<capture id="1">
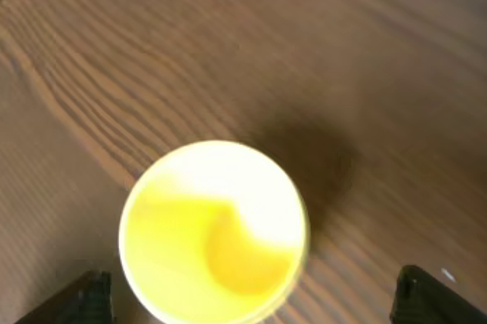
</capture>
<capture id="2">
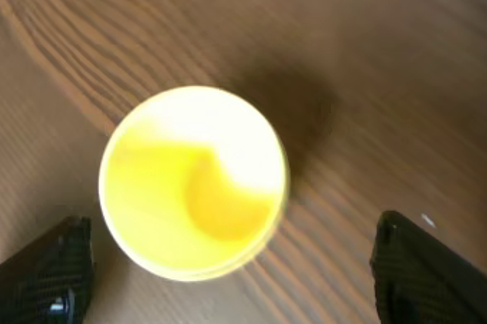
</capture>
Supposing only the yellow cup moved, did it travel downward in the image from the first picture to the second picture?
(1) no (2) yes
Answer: 1
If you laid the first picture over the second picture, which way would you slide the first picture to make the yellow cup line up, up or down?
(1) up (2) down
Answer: 1
